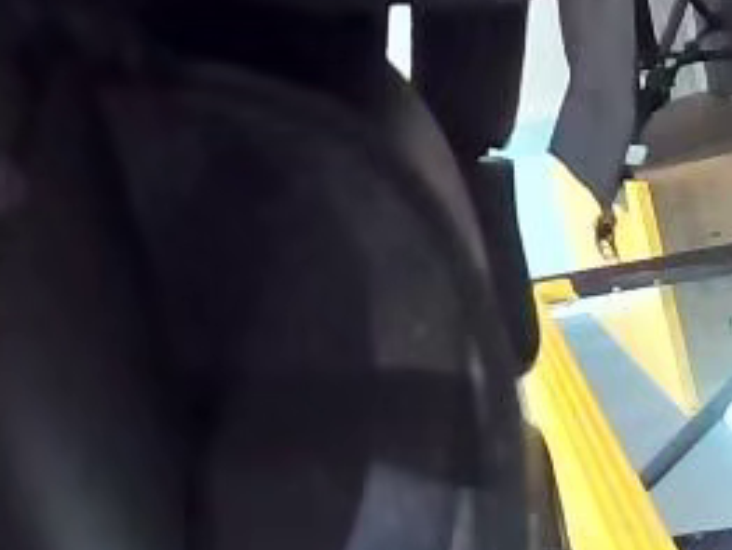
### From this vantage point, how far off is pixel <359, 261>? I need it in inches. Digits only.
2.9

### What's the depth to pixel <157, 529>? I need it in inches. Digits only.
2.9

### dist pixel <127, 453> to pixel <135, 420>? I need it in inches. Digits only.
0.1

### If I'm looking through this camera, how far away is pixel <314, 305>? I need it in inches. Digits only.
3.0

